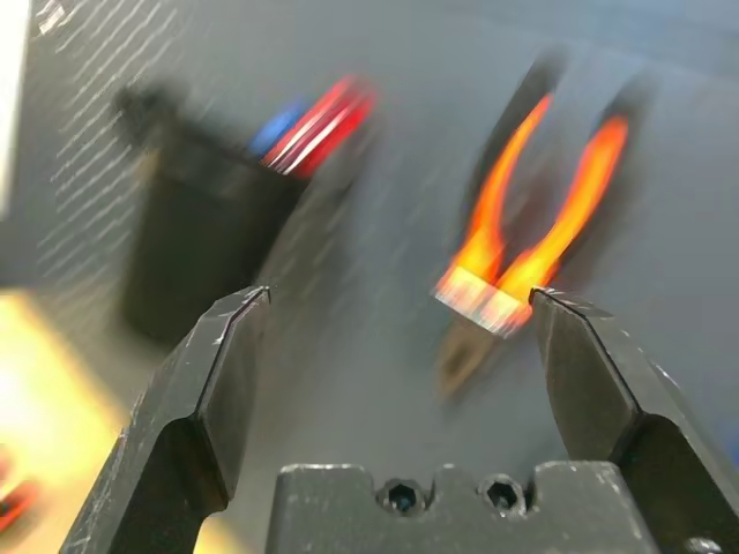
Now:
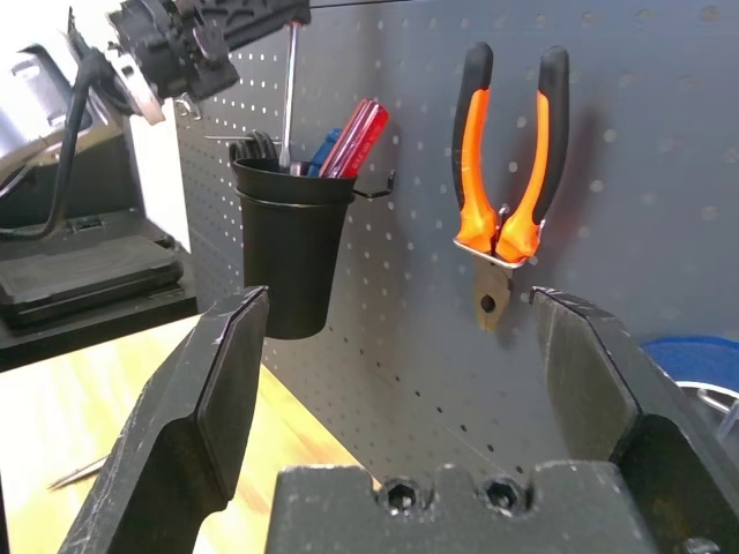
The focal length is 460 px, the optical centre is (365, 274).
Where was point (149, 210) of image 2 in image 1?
out of view
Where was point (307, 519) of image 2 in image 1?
on the gripper
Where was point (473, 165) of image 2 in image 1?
[500, 193]
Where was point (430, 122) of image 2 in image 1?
[420, 133]
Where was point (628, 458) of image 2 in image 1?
on the gripper
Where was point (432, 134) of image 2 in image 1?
[420, 147]
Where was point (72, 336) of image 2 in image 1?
out of view
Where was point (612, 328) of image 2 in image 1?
on the gripper
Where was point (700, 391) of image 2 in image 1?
hidden
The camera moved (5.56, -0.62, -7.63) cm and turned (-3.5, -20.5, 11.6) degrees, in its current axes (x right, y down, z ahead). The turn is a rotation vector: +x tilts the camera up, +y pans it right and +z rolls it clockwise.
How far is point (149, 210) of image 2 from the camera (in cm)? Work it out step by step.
In image 1: out of view, so can't triangulate
Estimated depth ≈ 145.5 cm
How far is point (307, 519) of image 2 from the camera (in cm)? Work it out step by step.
In image 1: it moves with the camera, so can't triangulate
Estimated depth ≈ 5.5 cm
